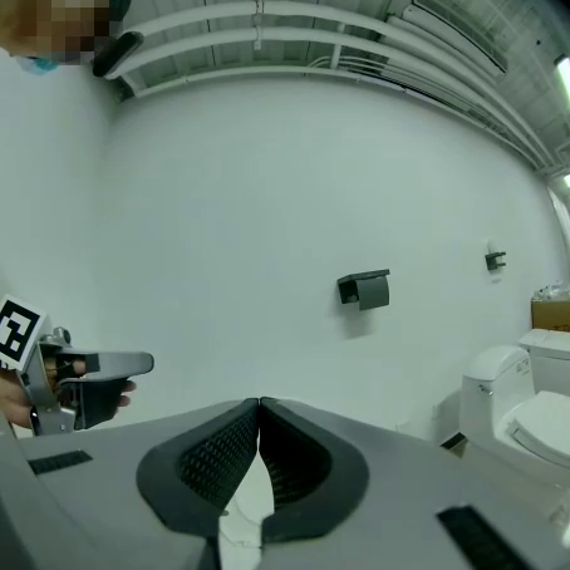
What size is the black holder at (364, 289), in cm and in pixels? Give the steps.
Actual size ≈ 18.1 cm
Edge pixels: (339, 295), (388, 287)
Apparent size = sqrt((388 - 339)^2 + (295 - 287)^2) = 50 px
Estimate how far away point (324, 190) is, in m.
0.738
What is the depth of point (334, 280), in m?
0.714
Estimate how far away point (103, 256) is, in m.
0.703
